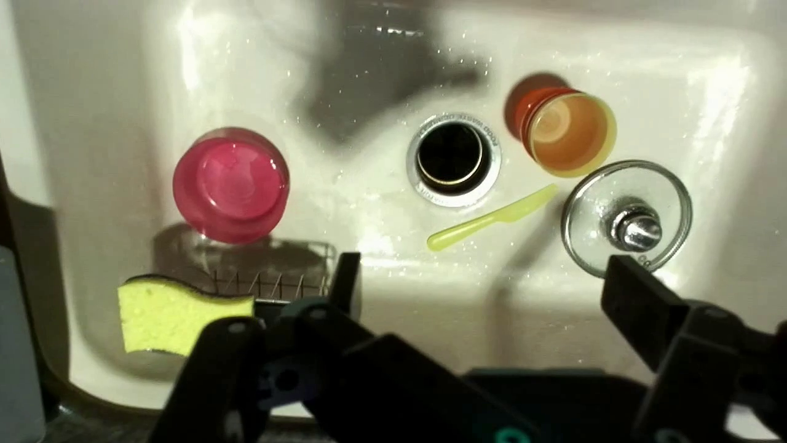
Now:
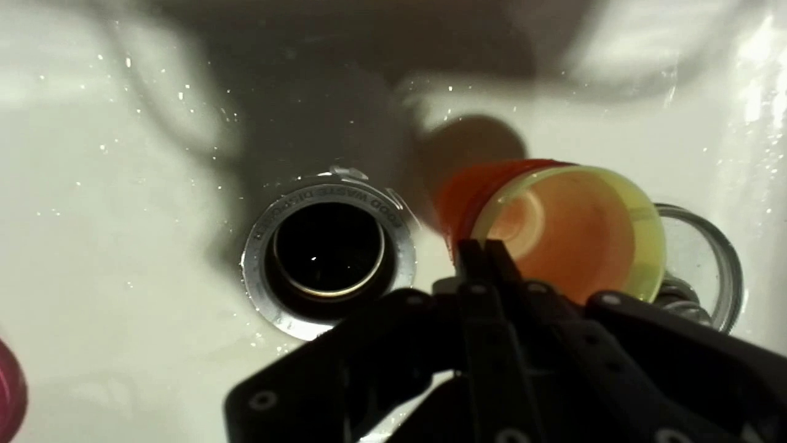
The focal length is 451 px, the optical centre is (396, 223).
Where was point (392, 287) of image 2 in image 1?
[487, 174]
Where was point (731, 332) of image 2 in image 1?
[682, 252]
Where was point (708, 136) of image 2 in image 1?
[689, 127]
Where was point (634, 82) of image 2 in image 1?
[650, 87]
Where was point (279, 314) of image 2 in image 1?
[420, 181]
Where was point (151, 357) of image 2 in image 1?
[351, 189]
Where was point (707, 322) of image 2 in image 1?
[659, 230]
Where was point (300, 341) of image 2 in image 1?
[427, 199]
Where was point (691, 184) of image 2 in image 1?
[673, 154]
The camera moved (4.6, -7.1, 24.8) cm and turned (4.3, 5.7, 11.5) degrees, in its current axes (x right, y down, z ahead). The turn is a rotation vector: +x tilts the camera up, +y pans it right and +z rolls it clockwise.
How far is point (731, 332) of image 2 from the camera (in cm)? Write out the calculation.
In image 1: (682, 252)
Lens distortion: small
Without the rotation = (682, 252) rotated by (-4.3, -5.7, -11.5) degrees = (627, 233)
Disparity in x = 627 − 731 = -104 px
Pixels from centre = 627 − 396 = 231 px
Depth = (focal length × move right − pixels from centre × move ahead) / disparity = (451 × 4.6 − 231 × 24.8) / (-104) = (2074.6 − 5728.8) / (-104) = -3654.2 / (-104) = 35.1 cm
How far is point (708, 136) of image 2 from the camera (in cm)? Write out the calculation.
In image 1: (689, 127)
Lens distortion: small
Without the rotation = (689, 127) rotated by (-4.3, -5.7, -11.5) degrees = (605, 118)
Disparity in x = 605 − 708 = -103 px
Pixels from centre = 605 − 396 = 209 px
Depth = (focal length × move right − pixels from centre × move ahead) / disparity = (451 × 4.6 − 209 × 24.8) / (-103) = (2074.6 − 5183.2) / (-103) = -3108.6 / (-103) = 30.2 cm
